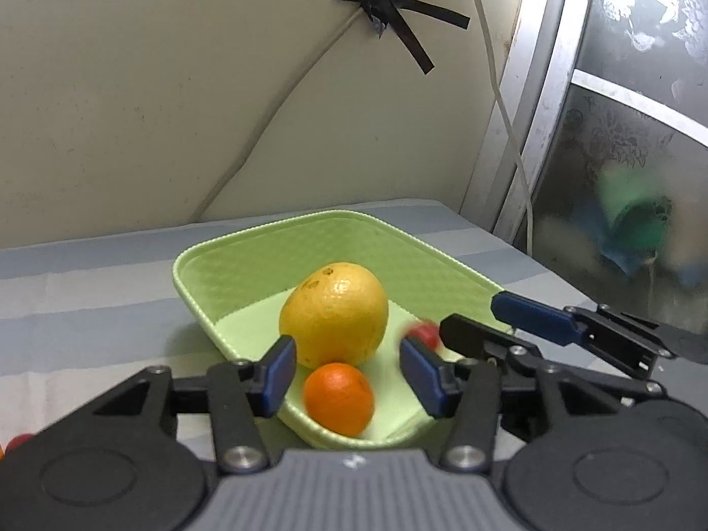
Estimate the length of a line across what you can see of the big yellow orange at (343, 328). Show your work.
Physical span ≈ 5.4 cm
Edges: (310, 275), (364, 361)
Span in the image = sqrt((364 - 310)^2 + (361 - 275)^2) = 102 px
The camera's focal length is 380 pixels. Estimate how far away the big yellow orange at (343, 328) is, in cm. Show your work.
Distance = focal length * physical span / span in the image = 380 * 5.4 / 102 = 20.1 cm
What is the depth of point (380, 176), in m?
0.478
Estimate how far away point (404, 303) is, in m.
0.290
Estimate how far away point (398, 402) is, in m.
0.207
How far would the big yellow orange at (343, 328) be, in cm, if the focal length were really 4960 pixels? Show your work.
Distance = focal length * physical span / span in the image = 4960 * 5.4 / 102 = 262.6 cm
